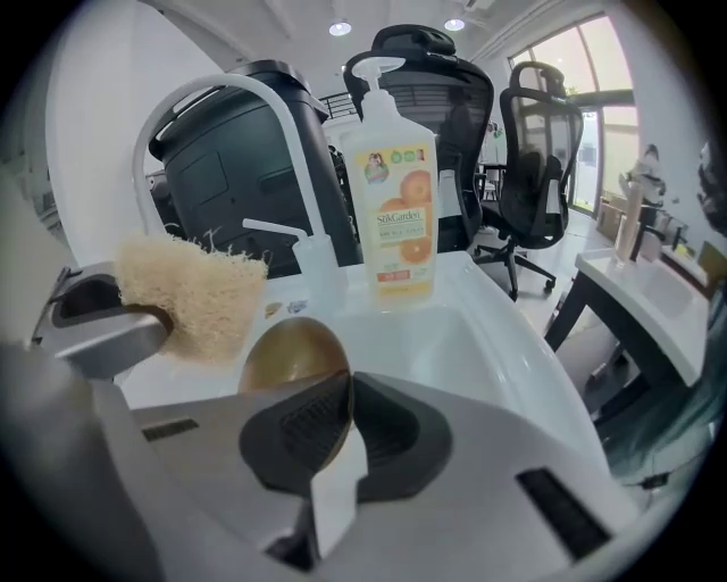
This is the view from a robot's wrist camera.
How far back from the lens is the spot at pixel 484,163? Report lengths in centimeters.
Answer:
161.5 centimeters
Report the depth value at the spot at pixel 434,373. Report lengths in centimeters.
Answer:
25.8 centimeters
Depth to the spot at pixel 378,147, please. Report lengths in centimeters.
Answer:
13.6 centimeters
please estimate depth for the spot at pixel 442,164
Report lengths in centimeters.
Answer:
43.9 centimeters
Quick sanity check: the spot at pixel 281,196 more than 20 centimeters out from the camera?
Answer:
yes
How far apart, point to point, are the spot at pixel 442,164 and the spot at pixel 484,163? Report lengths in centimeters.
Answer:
220.1 centimeters
